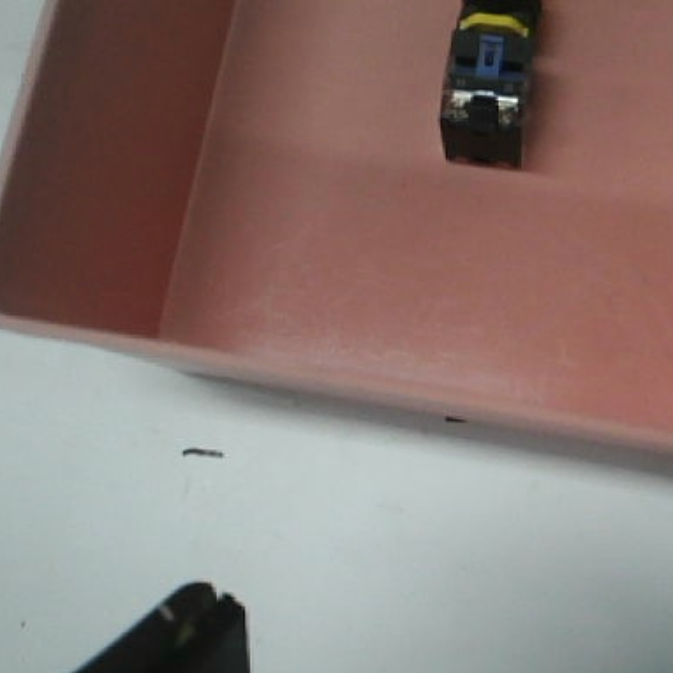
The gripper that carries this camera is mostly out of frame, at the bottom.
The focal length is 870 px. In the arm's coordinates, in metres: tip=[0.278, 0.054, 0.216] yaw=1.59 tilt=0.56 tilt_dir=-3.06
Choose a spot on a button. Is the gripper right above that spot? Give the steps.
Button: at (488, 81)
Where the gripper would land: (508, 603)
Offset right in the image ≈ -0.001 m
Offset up in the image ≈ 0.179 m
Image right, in the arm's axes = (cos(yaw), sin(yaw)) = (cos(1.59), sin(1.59)) = (-0.019, 1.000)
Image up, in the arm's axes = (-sin(yaw), cos(yaw)) = (-1.000, -0.019)
Move = offset right × image right + offset up × image up = -0.001 × (-0.019, 1.000) + 0.179 × (-1.000, -0.019) = (-0.179, -0.004) m
New position = tip + move = (0.278, 0.054) + (-0.179, -0.004) = (0.099, 0.050) m
Length of the move = √((-0.179)² + (-0.004)²) = 0.179 m
Lined up (within 0.02 m)? 0.179 ≥ 0.02, so no
